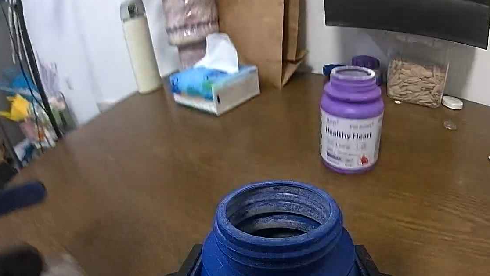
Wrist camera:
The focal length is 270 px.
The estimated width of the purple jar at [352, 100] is 6 cm.
